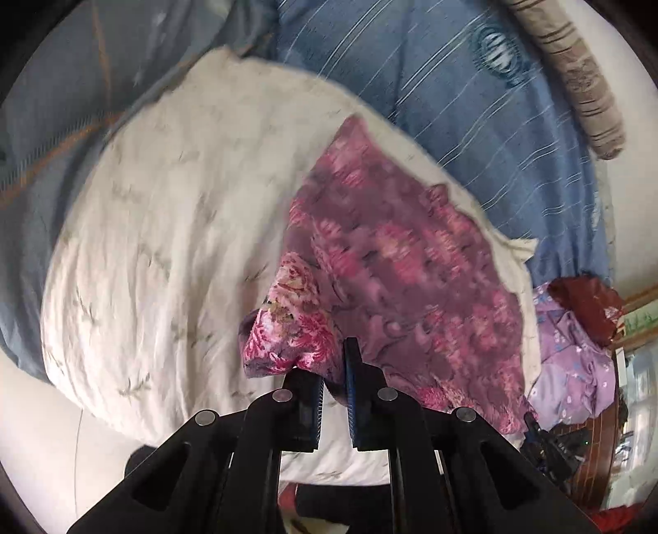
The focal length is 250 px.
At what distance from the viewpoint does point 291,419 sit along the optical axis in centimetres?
7.2

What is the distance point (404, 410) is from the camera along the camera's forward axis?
0.069 meters

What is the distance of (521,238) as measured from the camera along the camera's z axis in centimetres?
57.8

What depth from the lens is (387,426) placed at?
0.070 meters

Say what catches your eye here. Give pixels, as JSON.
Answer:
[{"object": "brown striped bolster", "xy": [576, 78]}, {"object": "blue striped bedsheet", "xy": [472, 102]}, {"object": "white cloth", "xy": [172, 229]}, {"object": "lilac flowered garment", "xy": [571, 369]}]

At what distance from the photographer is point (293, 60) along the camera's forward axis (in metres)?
0.395

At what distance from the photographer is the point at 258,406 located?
0.071 meters

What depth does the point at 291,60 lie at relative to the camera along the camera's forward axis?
0.396 m

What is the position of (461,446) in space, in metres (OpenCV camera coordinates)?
(0.037, 0.048, 0.052)

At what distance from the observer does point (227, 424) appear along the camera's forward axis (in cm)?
6.4

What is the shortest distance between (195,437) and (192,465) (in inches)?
0.42

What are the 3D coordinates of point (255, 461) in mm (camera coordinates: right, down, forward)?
(-19, 47, 50)

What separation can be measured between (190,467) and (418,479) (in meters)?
0.057
